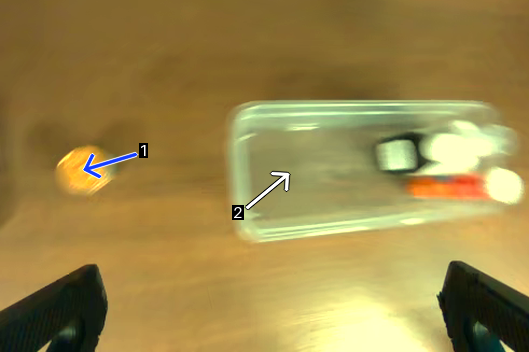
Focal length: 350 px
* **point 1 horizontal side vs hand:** Left
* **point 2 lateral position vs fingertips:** Right by 1.1 centimetres
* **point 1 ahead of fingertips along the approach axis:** 22.1 centimetres
